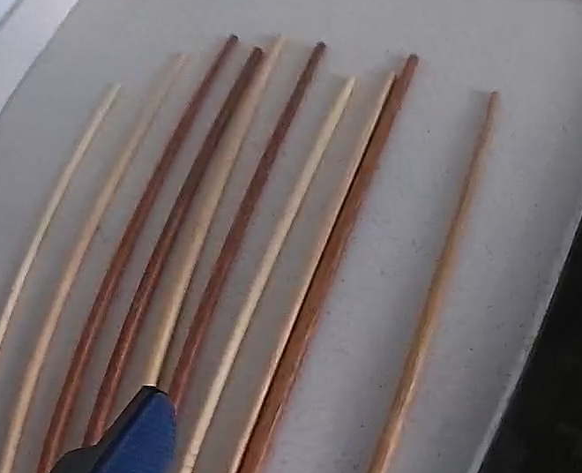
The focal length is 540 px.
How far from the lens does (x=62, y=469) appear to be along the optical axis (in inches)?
3.13

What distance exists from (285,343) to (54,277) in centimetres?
14.0

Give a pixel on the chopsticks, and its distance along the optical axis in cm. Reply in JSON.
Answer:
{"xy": [262, 271], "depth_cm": 22.3}

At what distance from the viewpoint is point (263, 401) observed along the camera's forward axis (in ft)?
0.667

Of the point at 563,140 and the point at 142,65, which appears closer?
the point at 563,140

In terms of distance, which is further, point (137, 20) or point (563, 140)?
point (137, 20)

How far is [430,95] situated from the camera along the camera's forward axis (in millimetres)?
220

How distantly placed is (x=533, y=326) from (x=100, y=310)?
0.625 ft

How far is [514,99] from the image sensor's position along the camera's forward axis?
20.6 centimetres

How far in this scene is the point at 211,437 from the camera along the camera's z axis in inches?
8.24

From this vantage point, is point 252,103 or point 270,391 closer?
point 270,391

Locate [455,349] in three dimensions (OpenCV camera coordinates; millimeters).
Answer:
(58, 41, 185)

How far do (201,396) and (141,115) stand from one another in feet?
0.492

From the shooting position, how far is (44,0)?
1.057 ft

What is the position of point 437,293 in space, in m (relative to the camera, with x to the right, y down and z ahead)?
(0.053, 0.021, 0.190)

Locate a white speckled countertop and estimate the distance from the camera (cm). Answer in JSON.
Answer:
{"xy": [473, 165], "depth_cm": 20.1}

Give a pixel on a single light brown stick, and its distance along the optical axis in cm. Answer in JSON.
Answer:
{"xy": [411, 376], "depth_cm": 18.4}

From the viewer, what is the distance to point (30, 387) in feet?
0.824

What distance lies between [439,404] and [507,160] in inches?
3.87

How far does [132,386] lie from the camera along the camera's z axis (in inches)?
9.05
